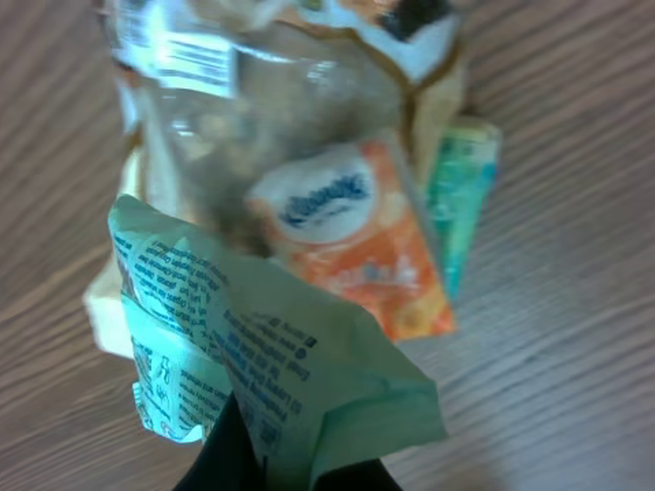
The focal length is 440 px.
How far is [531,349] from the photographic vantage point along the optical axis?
0.231 meters

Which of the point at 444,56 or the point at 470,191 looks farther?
the point at 470,191

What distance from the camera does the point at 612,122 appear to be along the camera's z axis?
18.7 centimetres

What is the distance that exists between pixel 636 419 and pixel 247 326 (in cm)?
25.5

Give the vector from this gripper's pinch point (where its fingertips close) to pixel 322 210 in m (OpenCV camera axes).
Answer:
(0.004, -0.045, 0.045)

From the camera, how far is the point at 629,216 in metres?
0.202

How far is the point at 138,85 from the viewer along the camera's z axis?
0.168 meters

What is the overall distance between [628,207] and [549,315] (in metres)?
0.061

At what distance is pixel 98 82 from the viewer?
18.7 centimetres

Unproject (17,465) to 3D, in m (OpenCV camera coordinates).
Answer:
(-0.206, 0.147, 0.281)

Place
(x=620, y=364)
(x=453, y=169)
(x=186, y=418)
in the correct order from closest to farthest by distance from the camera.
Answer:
(x=186, y=418), (x=453, y=169), (x=620, y=364)

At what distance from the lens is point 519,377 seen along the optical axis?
0.238 meters

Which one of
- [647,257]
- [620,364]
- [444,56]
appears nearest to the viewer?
[444,56]

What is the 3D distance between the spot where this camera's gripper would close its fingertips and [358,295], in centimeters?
6.4

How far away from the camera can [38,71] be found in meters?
0.186

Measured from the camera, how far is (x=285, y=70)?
14.4 cm

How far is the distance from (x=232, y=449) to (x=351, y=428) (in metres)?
0.018

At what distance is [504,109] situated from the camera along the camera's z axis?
187 millimetres

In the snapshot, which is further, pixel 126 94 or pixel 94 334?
pixel 94 334

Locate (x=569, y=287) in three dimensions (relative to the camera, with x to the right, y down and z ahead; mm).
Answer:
(115, 20, 217)

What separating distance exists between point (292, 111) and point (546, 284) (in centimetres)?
14.8

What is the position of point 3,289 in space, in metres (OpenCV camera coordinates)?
(-0.176, 0.024, 0.230)

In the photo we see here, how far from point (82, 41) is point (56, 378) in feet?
0.619

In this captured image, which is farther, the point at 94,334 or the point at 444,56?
the point at 94,334

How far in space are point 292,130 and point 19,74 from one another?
0.133 metres

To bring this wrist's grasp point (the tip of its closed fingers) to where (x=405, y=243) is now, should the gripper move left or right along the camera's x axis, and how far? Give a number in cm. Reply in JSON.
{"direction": "right", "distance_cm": 3.0}

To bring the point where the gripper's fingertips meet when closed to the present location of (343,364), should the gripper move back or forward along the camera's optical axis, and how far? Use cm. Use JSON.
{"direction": "back", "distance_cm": 1.9}
